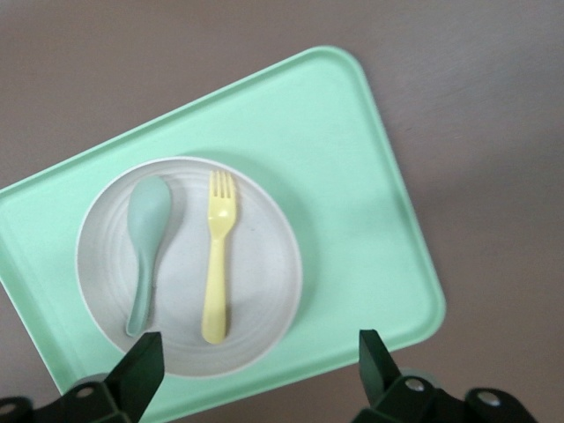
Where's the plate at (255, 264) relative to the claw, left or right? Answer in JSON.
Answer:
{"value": "left"}
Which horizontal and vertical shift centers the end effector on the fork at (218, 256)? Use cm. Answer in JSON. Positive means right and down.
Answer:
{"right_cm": -4.6, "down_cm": -0.5}
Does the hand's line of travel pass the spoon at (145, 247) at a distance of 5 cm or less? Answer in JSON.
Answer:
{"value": false}
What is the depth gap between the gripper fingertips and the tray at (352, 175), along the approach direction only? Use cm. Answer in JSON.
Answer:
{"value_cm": 13.5}
